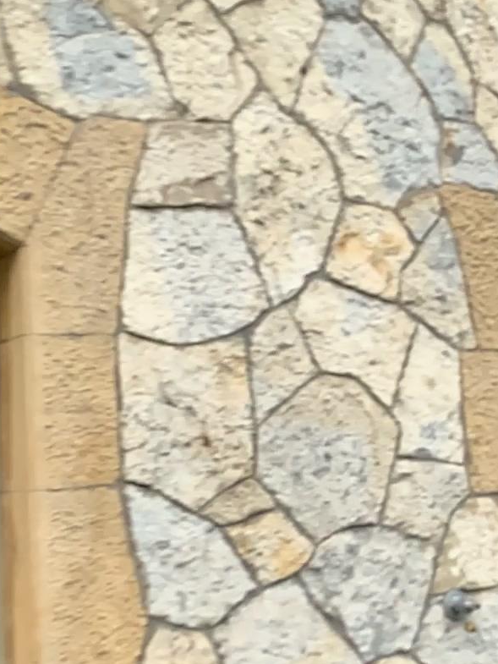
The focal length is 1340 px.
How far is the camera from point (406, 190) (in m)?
4.58

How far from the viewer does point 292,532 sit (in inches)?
166

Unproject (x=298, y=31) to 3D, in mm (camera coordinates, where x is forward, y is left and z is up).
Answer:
(4425, -164, 995)

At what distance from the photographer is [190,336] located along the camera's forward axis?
4.12 meters

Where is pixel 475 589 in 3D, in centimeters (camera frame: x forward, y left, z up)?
(454, -78, -89)

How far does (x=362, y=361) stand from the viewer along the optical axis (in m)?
4.41

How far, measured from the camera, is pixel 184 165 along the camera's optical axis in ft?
13.7

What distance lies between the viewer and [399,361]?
4.48 metres

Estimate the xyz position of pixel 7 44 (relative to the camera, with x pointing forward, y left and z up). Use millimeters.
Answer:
(3909, 691, 825)

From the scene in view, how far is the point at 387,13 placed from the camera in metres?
4.63

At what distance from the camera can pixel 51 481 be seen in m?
3.87

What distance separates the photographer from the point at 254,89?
14.2ft
